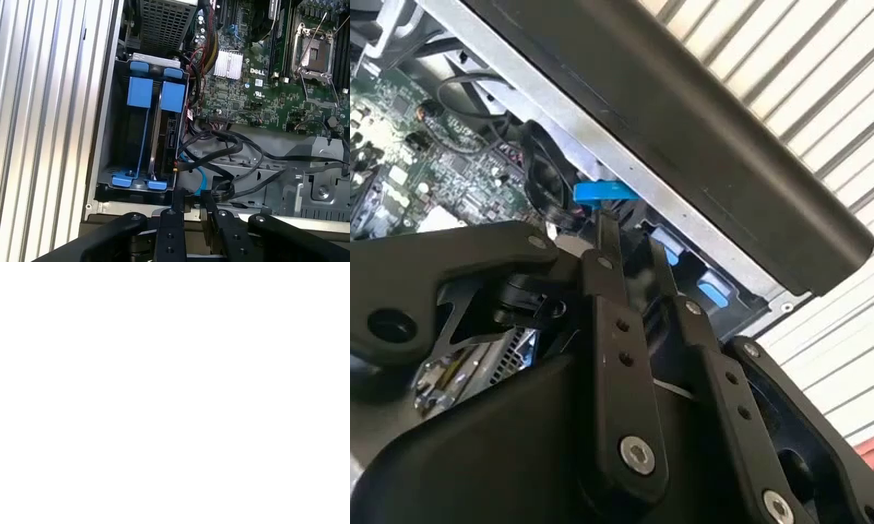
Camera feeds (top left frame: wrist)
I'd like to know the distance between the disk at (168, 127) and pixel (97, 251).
0.131m
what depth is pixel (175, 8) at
0.200m
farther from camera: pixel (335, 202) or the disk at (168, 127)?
pixel (335, 202)
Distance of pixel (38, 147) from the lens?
0.317m
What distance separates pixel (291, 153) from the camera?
0.319m
